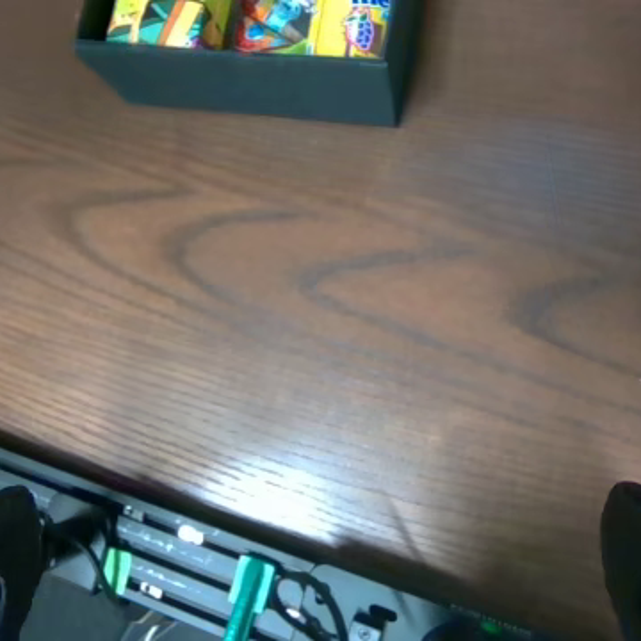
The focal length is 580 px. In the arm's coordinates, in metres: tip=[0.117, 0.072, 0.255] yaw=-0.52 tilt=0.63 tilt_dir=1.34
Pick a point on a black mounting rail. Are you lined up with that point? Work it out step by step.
Black mounting rail: pixel (175, 570)
Going straight down, the gripper lands at: (403, 447)
Error right in the image ≈ -0.140 m
Error up in the image ≈ -0.077 m
Image right, in the arm's axes = (cos(yaw), sin(yaw)) = (cos(-0.52), sin(-0.52)) = (0.868, -0.497)
Image up, in the arm's axes = (-sin(yaw), cos(yaw)) = (0.497, 0.868)
Move = error right · image right + error up · image up = -0.140 · (0.868, -0.497) + (-0.077) · (0.497, 0.868) = (-0.160, 0.003) m
Target = tip + move = (0.117, 0.072) + (-0.160, 0.003) = (-0.043, 0.075) m
Length of the move = √((-0.160)² + 0.003²) = 0.160 m
Lined up (within 0.02 m)? 0.160 ≥ 0.02, so no
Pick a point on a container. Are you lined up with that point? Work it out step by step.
Container: pixel (246, 75)
Going straight down, the gripper lands at: (403, 447)
Error right in the image ≈ -0.087 m
Error up in the image ≈ 0.223 m
Image right, in the arm's axes = (cos(yaw), sin(yaw)) = (cos(-0.52), sin(-0.52)) = (0.868, -0.497)
Image up, in the arm's axes = (-sin(yaw), cos(yaw)) = (0.497, 0.868)
Move = error right · image right + error up · image up = -0.087 · (0.868, -0.497) + 0.223 · (0.497, 0.868) = (0.035, 0.237) m
Target = tip + move = (0.117, 0.072) + (0.035, 0.237) = (0.152, 0.309) m
Length of the move = √(0.035² + 0.237²) = 0.240 m
Lined up (within 0.02 m)? 0.240 ≥ 0.02, so no
